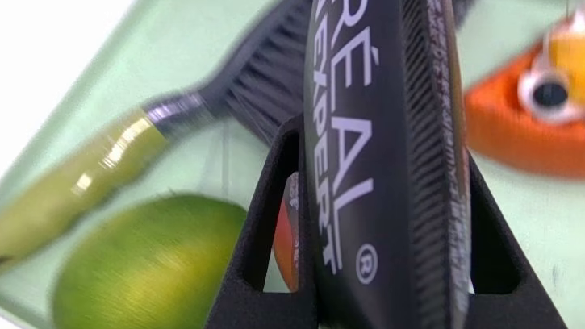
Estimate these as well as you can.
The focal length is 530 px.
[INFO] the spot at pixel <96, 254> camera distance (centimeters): 19.1
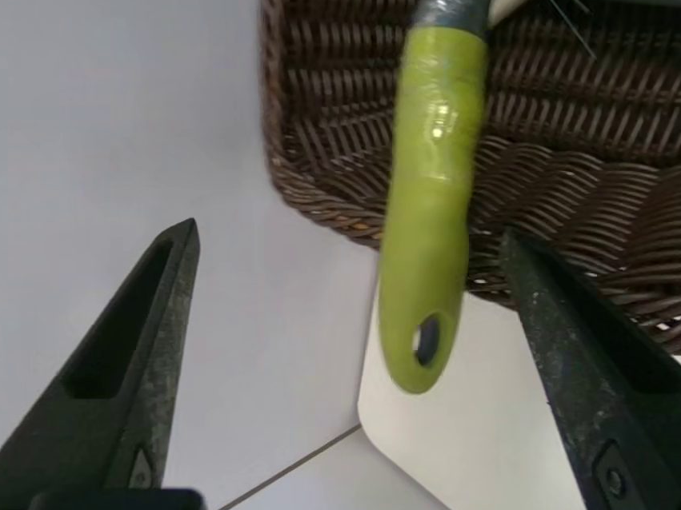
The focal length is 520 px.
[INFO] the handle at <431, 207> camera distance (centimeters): 17.9
